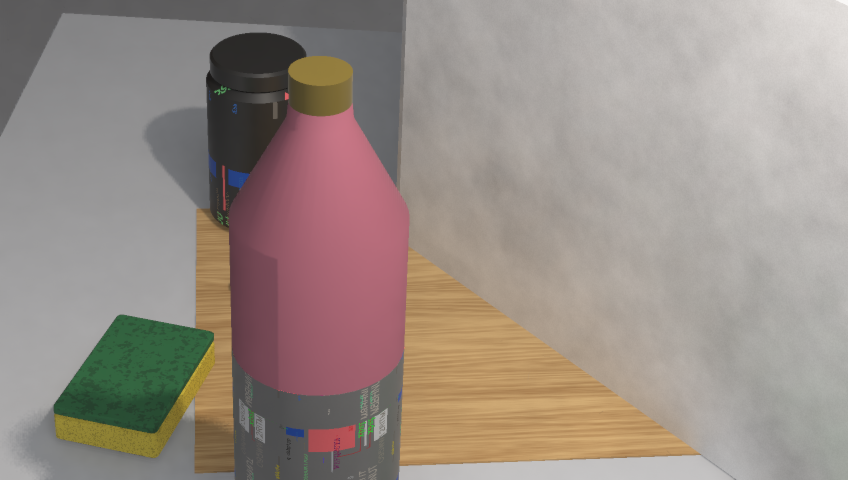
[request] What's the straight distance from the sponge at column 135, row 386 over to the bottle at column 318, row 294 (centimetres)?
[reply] 27.8 cm
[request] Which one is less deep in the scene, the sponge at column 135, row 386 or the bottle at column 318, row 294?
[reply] the bottle
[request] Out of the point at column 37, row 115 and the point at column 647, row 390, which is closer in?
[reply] the point at column 647, row 390
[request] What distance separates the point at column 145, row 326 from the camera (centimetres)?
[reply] 112.9 cm
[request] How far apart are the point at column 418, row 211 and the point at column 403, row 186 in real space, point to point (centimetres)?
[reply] 2.1 cm
